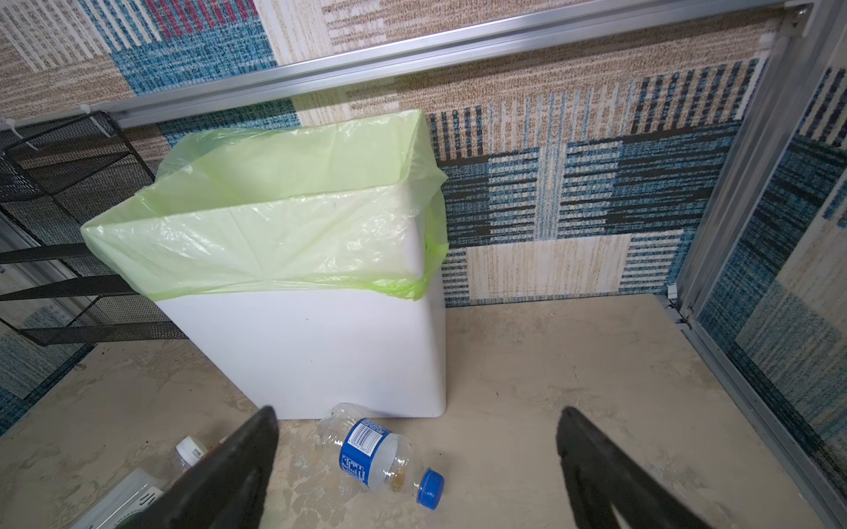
The white cap seen at (192, 448), compared to the blue-capped bottle, appears on the left side in the image.
the depth move for the white cap seen at (192, 448) to reach the bin seen at (280, 241), relative to the camera, is closer
Vertical direction of the bin seen at (280, 241) from the blue-capped bottle in the frame: up
Sliding the bin seen at (280, 241) over to the white cap seen at (192, 448) would move it in the image in this vertical direction: down.
